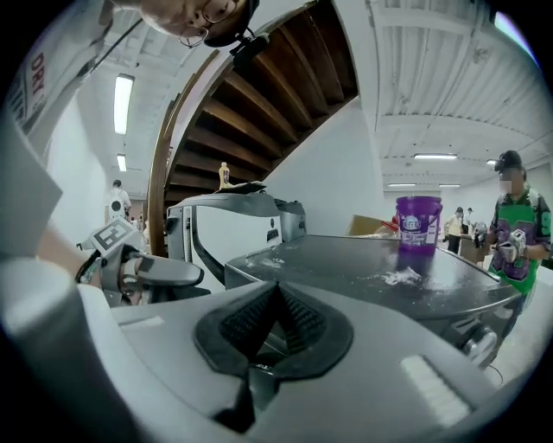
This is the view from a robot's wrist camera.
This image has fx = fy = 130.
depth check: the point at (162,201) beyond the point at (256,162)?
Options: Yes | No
No
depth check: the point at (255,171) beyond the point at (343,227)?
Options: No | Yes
Yes
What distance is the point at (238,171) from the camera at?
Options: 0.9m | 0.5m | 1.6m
1.6m
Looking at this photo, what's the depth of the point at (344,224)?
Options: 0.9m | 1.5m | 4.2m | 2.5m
1.5m
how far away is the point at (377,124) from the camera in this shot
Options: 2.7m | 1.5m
1.5m
